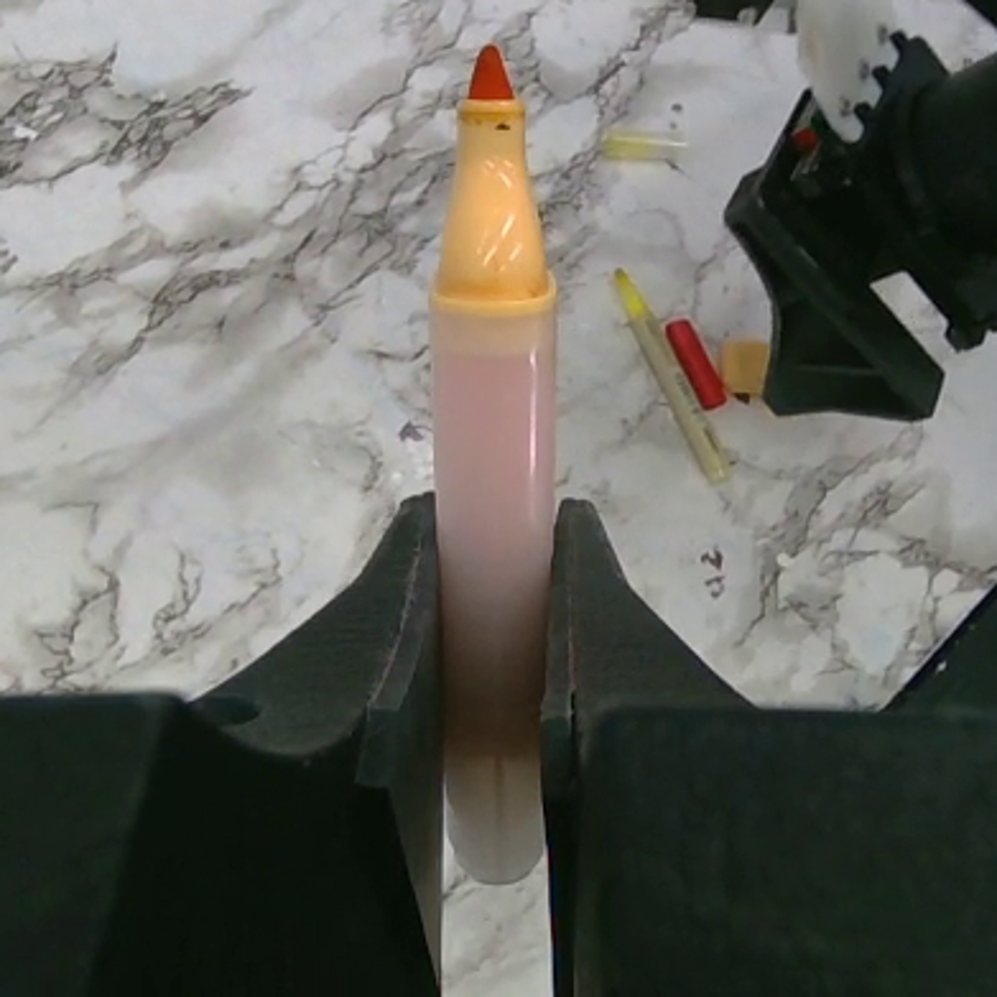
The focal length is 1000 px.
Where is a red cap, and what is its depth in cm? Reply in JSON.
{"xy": [694, 360], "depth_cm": 44.3}
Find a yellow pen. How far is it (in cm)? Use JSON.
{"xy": [694, 424], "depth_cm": 43.3}
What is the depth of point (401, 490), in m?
0.39
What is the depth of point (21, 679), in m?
0.33
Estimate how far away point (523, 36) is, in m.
0.49
